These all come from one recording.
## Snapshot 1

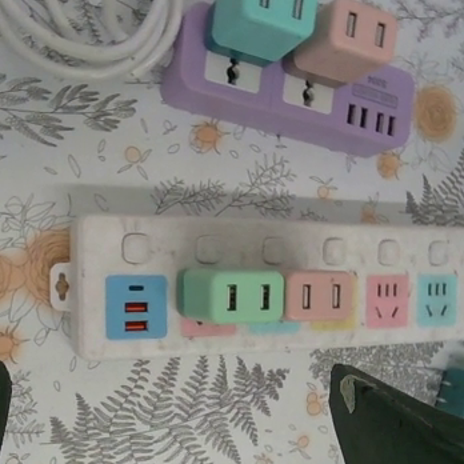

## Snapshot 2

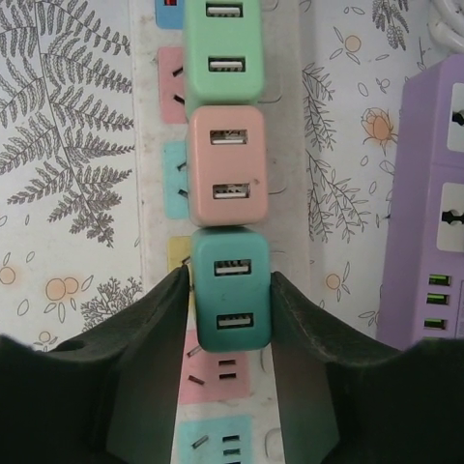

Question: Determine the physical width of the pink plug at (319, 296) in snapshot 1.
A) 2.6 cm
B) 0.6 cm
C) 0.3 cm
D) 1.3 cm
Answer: A

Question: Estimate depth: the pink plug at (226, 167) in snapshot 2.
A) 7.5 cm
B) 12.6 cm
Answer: B

